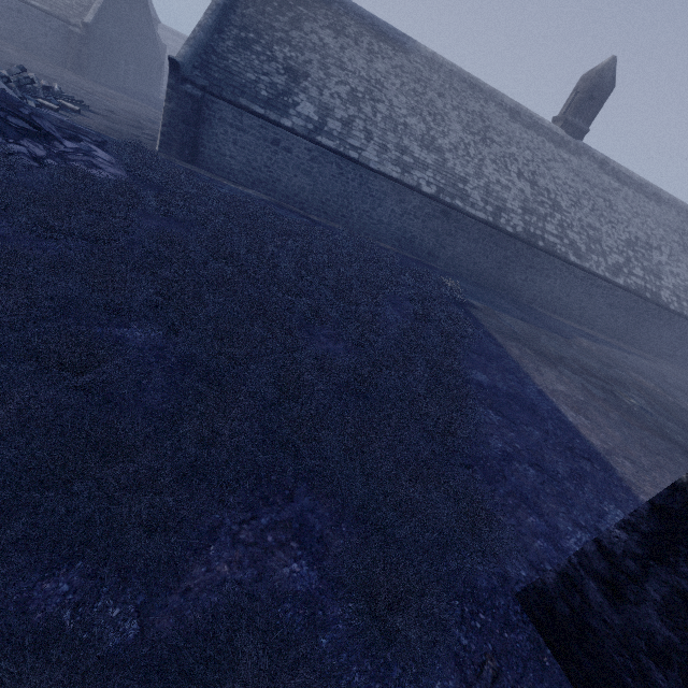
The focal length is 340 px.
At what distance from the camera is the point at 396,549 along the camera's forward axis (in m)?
3.18

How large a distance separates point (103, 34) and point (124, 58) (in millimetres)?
4121

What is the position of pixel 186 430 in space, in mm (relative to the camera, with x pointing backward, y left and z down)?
(-3145, 1440, 791)

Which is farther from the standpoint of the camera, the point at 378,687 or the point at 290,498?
the point at 290,498

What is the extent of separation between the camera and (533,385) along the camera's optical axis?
28.6 ft

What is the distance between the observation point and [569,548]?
14.1 ft

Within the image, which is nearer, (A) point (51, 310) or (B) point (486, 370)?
(A) point (51, 310)

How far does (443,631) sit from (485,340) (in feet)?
28.6

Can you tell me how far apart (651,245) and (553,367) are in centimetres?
1756

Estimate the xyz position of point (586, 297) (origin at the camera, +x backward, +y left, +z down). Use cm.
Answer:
(-1955, -1377, -266)

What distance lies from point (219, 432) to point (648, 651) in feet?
12.6

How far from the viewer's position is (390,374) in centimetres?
561

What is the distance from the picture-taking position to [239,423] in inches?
132

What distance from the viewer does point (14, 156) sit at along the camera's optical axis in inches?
287

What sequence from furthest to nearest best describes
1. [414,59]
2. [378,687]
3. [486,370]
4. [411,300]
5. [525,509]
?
[414,59]
[411,300]
[486,370]
[525,509]
[378,687]

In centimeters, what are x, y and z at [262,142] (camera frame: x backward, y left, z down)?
(-1458, 344, -854)

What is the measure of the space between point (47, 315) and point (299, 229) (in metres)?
7.91

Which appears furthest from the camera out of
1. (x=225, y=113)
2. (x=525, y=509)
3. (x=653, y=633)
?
(x=225, y=113)

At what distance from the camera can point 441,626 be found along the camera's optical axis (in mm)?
2668

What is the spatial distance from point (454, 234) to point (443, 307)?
8938 mm

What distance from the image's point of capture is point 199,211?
8625mm

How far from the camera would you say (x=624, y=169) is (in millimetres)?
22234

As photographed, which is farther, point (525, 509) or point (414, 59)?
point (414, 59)
